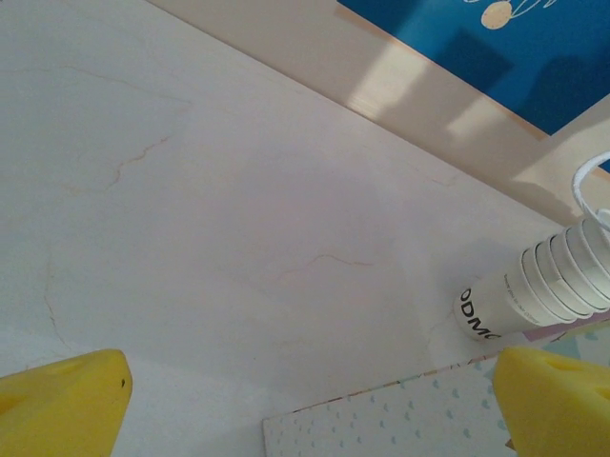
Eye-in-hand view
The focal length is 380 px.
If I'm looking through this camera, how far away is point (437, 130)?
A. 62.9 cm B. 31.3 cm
A
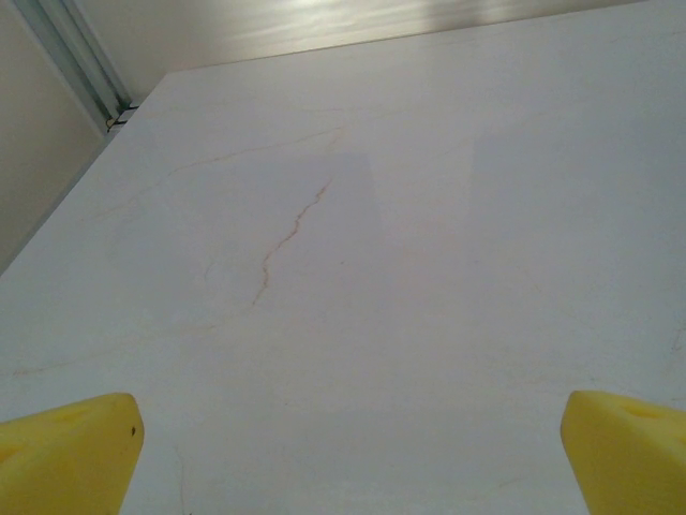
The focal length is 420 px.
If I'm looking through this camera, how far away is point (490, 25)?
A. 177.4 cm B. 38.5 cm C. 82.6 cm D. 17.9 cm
B
